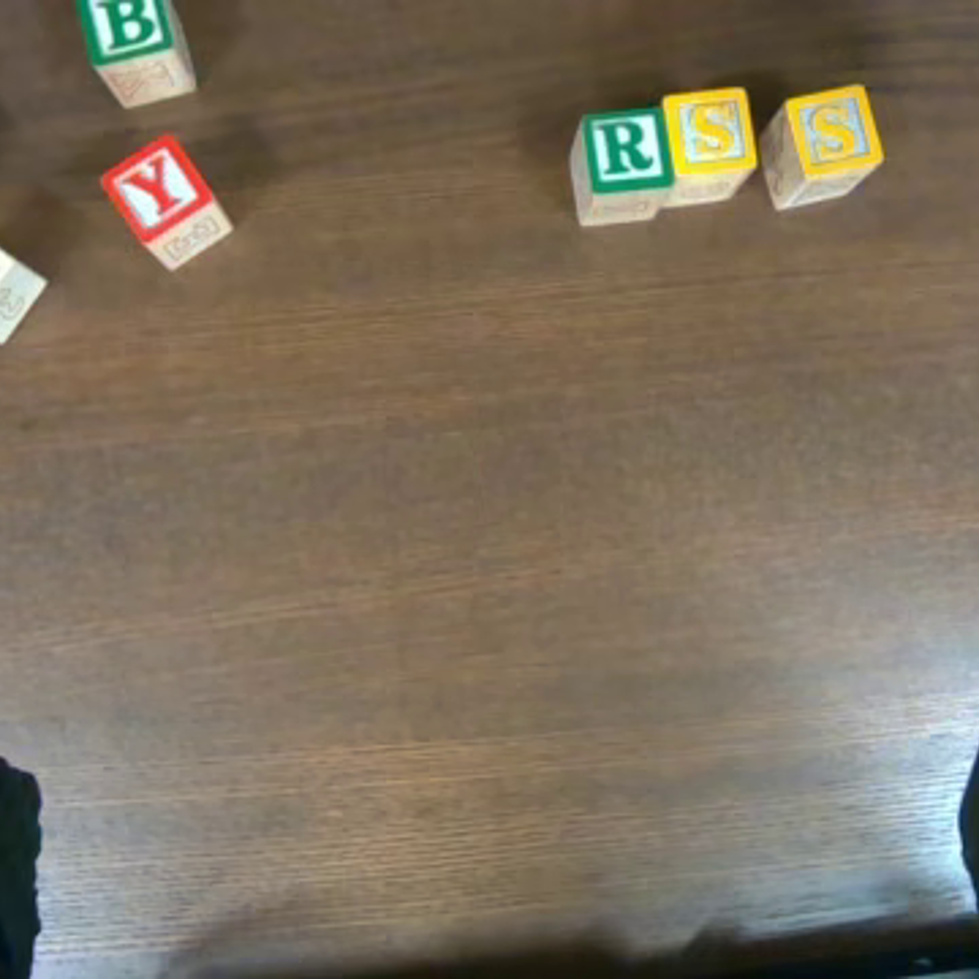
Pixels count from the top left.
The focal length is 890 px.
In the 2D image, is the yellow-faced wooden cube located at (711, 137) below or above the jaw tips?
Above.
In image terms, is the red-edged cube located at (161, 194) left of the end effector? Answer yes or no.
Yes.
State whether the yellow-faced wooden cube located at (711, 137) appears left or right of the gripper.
right
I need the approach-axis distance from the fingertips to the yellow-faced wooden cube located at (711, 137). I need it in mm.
267
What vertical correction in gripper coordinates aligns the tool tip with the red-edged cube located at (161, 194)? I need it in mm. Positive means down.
-30
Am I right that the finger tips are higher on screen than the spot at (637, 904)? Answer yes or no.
Yes.
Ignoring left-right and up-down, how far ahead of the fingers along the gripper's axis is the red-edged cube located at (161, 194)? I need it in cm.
25.1
